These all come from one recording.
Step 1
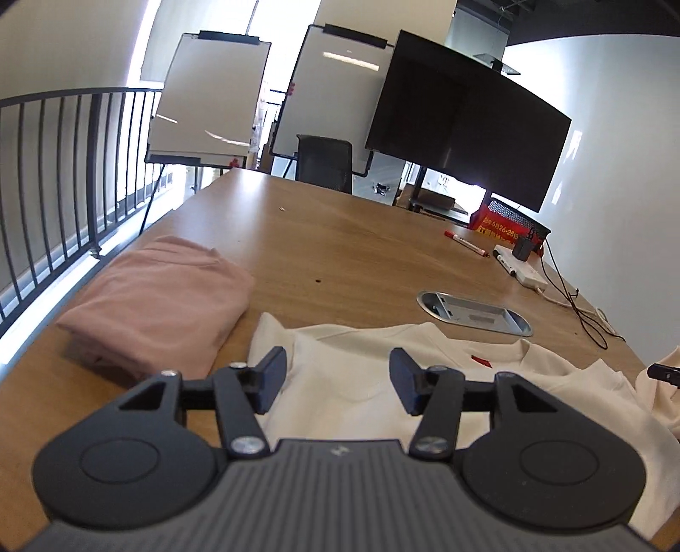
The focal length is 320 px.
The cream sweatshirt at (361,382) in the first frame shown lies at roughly two hundred sixty-six millimetres from the camera.
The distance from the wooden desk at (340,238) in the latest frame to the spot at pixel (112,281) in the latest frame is four hundred two millimetres.
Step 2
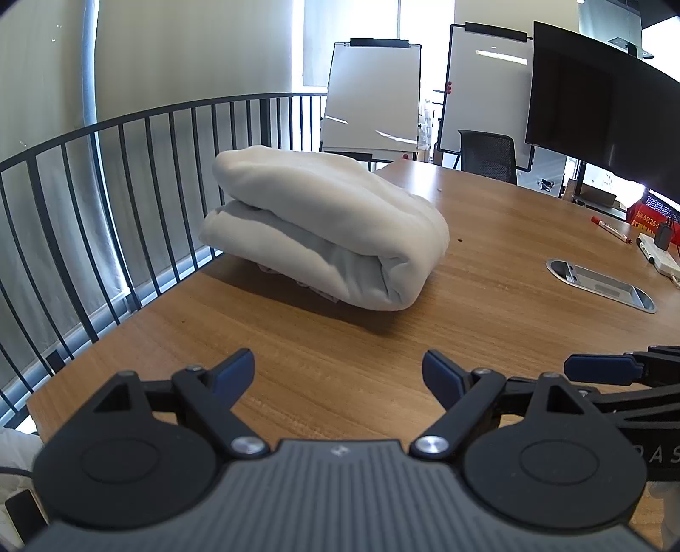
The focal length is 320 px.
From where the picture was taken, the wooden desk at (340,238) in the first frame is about five hundred fifty-nine millimetres away.
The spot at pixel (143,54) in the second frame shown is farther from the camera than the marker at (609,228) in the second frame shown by one hundred seventy-six millimetres.
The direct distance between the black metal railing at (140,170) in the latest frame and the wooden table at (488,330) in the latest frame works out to one thousand fifty-two millimetres.
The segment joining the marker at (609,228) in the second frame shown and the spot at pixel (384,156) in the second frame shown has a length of one thousand two hundred millimetres.
